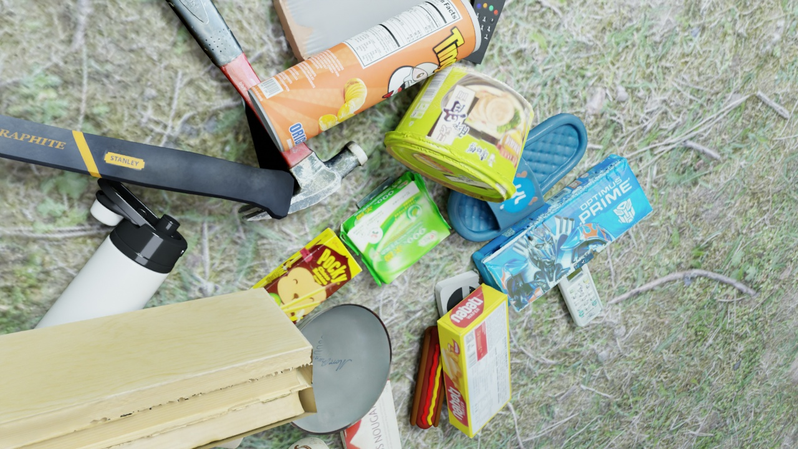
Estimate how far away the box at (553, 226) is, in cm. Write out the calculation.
Edge pixels: (488, 285), (636, 178)
Real size ≈ 23.9 cm
Size in the image = sqrt((636 - 488)^2 + (285 - 178)^2) = 183 px
Focal length ≈ 570 px
Depth = focal length * real size / size in the image = 570 * 23.9 / 183 = 74.4 cm
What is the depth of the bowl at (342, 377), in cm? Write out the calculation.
Edge pixels: (341, 304), (341, 430)
Real size ≈ 14.6 cm
Size in the image = 430 - 304 = 126 px
Depth = focal length * real size / size in the image = 570 * 14.6 / 126 = 66.0 cm
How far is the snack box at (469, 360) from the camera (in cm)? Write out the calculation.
Edge pixels: (471, 292), (479, 431)
Real size ≈ 18.3 cm
Size in the image = sqrt((479 - 471)^2 + (431 - 292)^2) = 139 px
Depth = focal length * real size / size in the image = 570 * 18.3 / 139 = 75.0 cm
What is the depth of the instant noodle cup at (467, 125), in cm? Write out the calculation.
Edge pixels: (387, 132), (512, 194)
Real size ≈ 14.5 cm
Size in the image = sqrt((512 - 387)^2 + (194 - 132)^2) = 140 px
Depth = focal length * real size / size in the image = 570 * 14.5 / 140 = 59.0 cm
